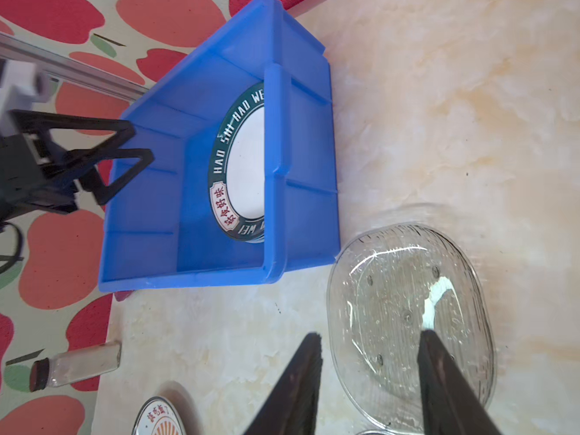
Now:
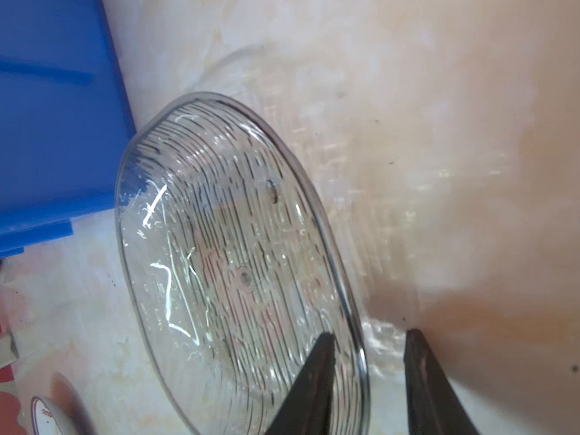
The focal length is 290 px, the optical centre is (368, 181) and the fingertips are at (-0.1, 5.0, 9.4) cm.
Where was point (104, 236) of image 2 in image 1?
[284, 279]
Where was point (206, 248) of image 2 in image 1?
[379, 296]
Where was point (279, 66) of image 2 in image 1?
[450, 215]
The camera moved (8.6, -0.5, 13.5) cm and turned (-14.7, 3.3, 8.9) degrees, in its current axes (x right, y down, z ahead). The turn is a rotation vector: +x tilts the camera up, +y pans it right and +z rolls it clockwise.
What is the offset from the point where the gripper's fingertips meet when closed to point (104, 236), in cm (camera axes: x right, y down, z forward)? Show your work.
Same point in image 1: (284, 279)
Lens distortion: small
Corrected for the turn = (284, 279) rotated by (14.7, -3.3, -8.9) degrees = (281, 215)
Disparity in x = 281 − 104 = 177 px
Pixels from centre = 281 − 368 = -87 px
Depth = (focal length × move right − pixels from centre × move ahead) ÷ disparity = (290 × 8.6 − (-87) × 13.5) ÷ 177 = (2494 − (-1174.5)) ÷ 177 = 3668.5 ÷ 177 = 20.7 cm
Right of the camera ≈ -19.0 cm
Down from the camera ≈ 3.7 cm
From the fingertips = (right, down, depth) − fingertips = (-19.0, 3.7, 20.7) − (-0.1, 5.0, 9.4) = (-18.9, -1.3, 11.3) cm
Would closing now pinch that exact spot? no
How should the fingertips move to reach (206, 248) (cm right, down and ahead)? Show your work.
Same point in image 1: (379, 296)
Lens distortion: small
Corrected for the turn = (379, 296) rotated by (14.7, -3.3, -8.9) degrees = (373, 215)
Disparity in x = 373 − 206 = 167 px
Pixels from centre = 373 − 368 = 5 px
Depth = (focal length × move right − pixels from centre × move ahead) ÷ disparity = (290 × 8.6 − 5 × 13.5) ÷ 167 = (2494 − 67.5) ÷ 167 = 2426.5 ÷ 167 = 14.5 cm
Right of the camera ≈ -8.2 cm
Down from the camera ≈ 3.1 cm
From the fingertips = (right, down, depth) − fingertips = (-8.2, 3.1, 14.5) − (-0.1, 5.0, 9.4) = (-8.1, -1.9, 5.1) cm
Would closing now pinch that exact spot? no
